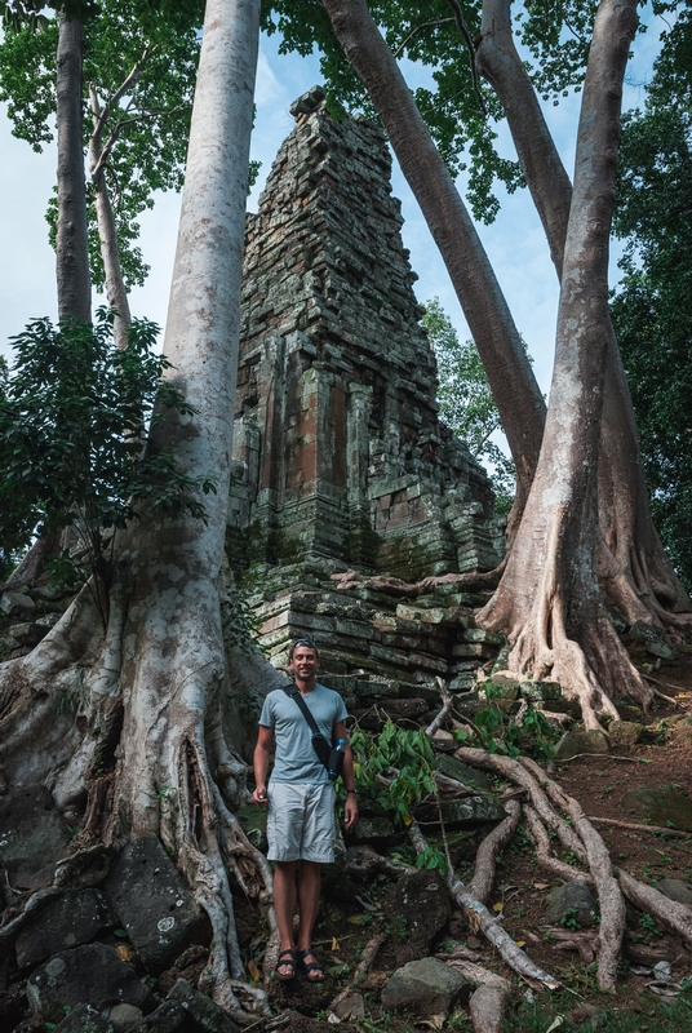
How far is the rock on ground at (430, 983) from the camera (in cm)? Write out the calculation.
Edge pixels: (382, 991), (469, 991)
Real span ≈ 29.2 cm
Span in pixels = 469 - 382 = 87 px
Focal length ≈ 790 px
Distance from the camera = focal length * real span / span in pixels = 790 * 29.2 / 87 = 265.1 cm
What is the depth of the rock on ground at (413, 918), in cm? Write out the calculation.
Edge pixels: (418, 870), (418, 959)
Real span ≈ 34.3 cm
Span in pixels = 959 - 870 = 89 px
Distance from the camera = focal length * real span / span in pixels = 790 * 34.3 / 89 = 304.5 cm
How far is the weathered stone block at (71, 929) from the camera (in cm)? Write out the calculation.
Edge pixels: (15, 949), (109, 907)
Real span ≈ 37.7 cm
Span in pixels = sqrt((109 - 15)^2 + (949 - 907)^2) = 103 px
Distance from the camera = focal length * real span / span in pixels = 790 * 37.7 / 103 = 289.2 cm
